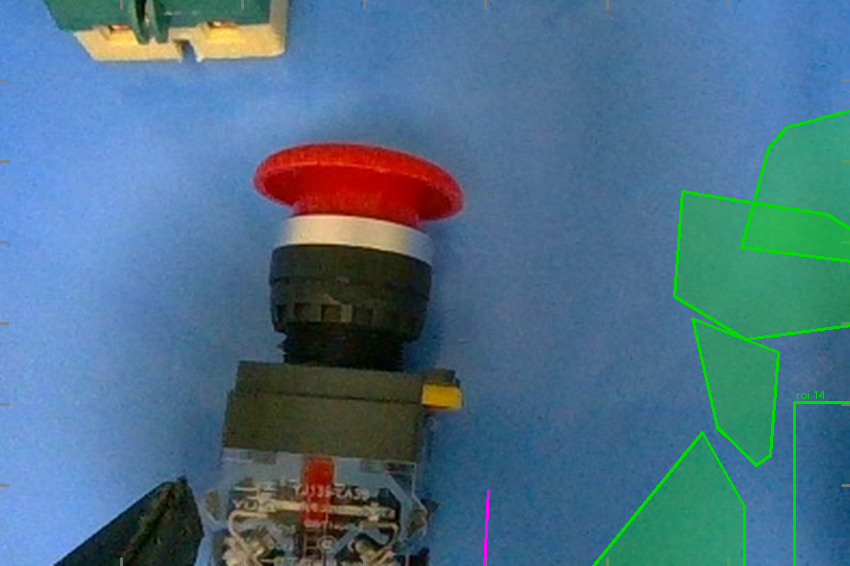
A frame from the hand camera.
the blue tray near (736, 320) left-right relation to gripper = Right
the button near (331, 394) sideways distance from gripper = 2.9 cm to the left
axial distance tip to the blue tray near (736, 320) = 7.2 cm
